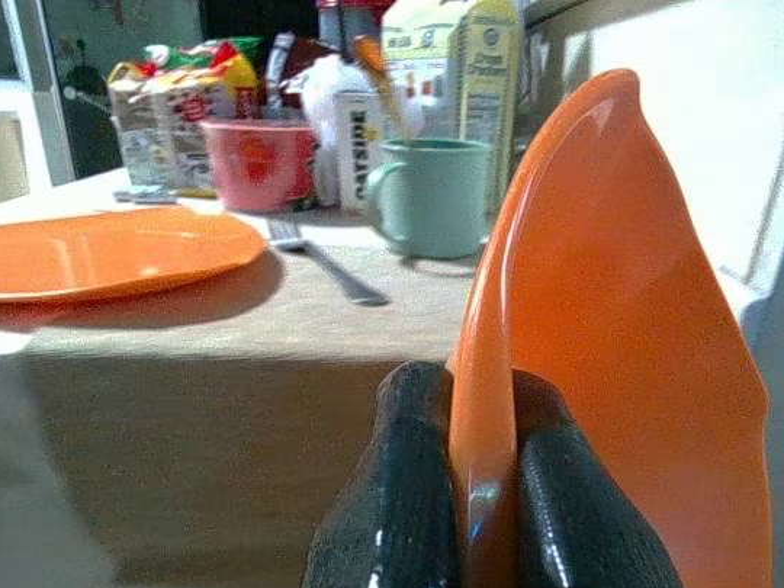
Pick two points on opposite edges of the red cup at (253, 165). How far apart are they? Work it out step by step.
Physical size: about 9.7 cm
Opposite edges: (212, 165), (311, 165)
Apparent size = 311 - 212 = 99 px
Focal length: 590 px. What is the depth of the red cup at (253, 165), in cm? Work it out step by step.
Depth = focal length * physical size / apparent size = 590 * 9.7 / 99 = 57.8 cm
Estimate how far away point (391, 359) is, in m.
0.286
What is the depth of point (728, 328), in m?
0.206
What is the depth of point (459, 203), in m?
0.427
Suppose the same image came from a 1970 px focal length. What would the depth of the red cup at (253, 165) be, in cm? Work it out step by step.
Depth = focal length * physical size / apparent size = 1970 * 9.7 / 99 = 193.0 cm
